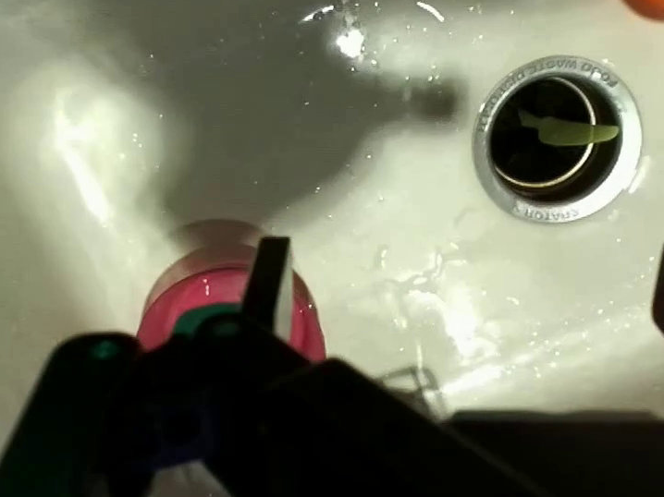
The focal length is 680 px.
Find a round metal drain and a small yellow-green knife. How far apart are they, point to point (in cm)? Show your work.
Round metal drain: pixel (492, 183), depth ~ 46.1 cm
Small yellow-green knife: pixel (569, 131), depth ~ 45.6 cm
Gap across the image ~ 6.1 cm
Depth gap = 46.1 - 45.6 = 0.5 cm
Total distance = sqrt(gap across the image**2 + depth gap**2) = sqrt(6.1**2 + 0.5**2) = 6.1 cm
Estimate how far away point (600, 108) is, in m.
0.45
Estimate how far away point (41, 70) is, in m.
0.43
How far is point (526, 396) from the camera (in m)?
0.49
